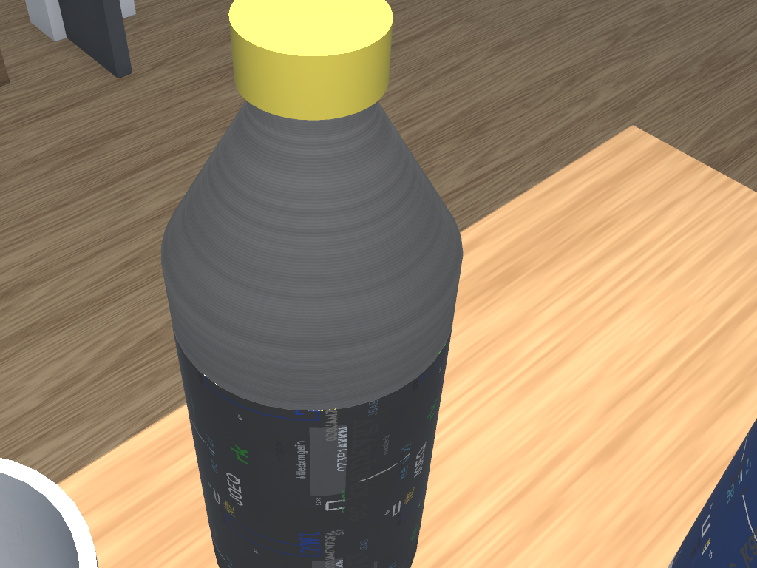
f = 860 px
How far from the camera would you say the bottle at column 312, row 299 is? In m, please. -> 0.170 metres.
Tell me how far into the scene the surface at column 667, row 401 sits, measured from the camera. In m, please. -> 0.332 metres.
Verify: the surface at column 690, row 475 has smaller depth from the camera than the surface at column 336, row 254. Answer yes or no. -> No.
